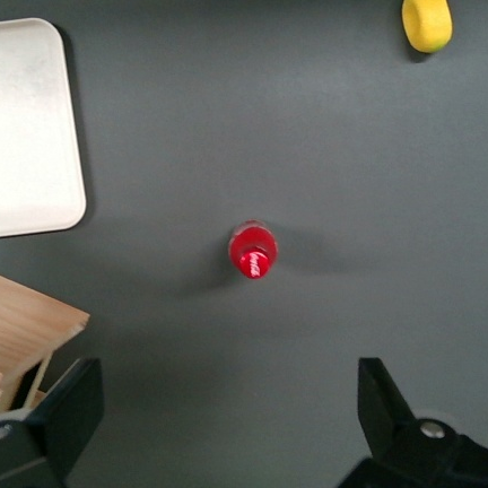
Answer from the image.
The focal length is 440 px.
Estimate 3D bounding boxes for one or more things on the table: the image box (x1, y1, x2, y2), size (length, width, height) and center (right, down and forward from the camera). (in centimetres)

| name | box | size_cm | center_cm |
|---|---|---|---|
| red bottle | [228, 220, 278, 279] | [4.7, 4.0, 19.0] | [0.8, -0.3, 48.8] |

